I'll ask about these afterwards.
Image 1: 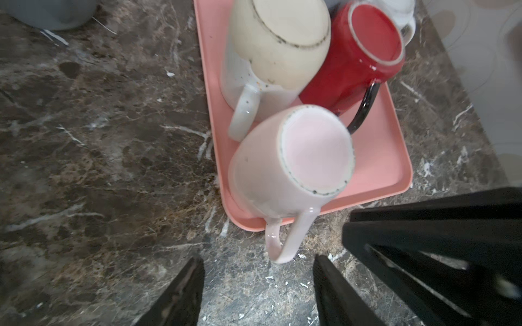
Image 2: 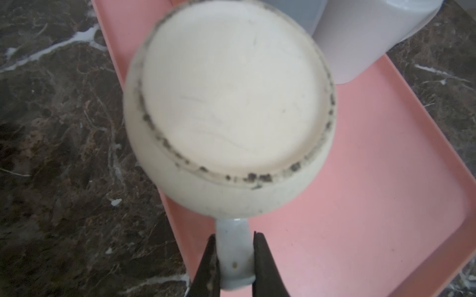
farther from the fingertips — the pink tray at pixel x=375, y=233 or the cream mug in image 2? The pink tray.
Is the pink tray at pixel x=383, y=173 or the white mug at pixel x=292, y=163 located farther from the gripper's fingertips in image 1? The pink tray.
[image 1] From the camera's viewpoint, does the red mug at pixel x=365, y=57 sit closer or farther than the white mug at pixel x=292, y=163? Farther.
